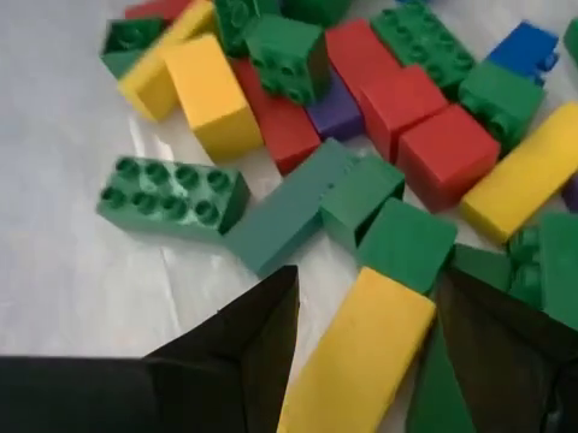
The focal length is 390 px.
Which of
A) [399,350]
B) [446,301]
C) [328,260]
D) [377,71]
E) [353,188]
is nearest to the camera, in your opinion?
[446,301]

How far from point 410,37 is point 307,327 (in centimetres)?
15.6

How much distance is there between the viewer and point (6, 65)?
0.938 feet

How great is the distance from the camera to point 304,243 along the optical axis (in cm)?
18.0

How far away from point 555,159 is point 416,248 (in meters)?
0.080

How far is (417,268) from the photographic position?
0.137m

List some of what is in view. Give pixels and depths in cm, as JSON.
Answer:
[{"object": "studded green brick", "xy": [171, 199], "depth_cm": 18.2}, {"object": "long yellow bar", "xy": [357, 350], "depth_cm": 12.9}, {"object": "green block", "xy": [408, 244], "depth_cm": 14.2}]

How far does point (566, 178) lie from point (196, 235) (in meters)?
0.165

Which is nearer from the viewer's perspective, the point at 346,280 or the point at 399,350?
the point at 399,350

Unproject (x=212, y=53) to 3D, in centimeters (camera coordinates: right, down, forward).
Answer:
(-4.0, -8.6, 20.8)

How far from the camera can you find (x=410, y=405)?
0.453 ft

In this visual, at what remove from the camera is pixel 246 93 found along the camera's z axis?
212 millimetres

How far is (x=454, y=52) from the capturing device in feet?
0.627

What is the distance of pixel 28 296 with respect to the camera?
7.85 inches

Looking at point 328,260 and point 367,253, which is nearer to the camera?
point 367,253

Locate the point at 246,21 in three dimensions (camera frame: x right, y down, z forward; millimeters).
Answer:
(-23, -107, 215)

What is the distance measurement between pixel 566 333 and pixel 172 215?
0.153 m

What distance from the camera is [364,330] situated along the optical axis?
0.431ft
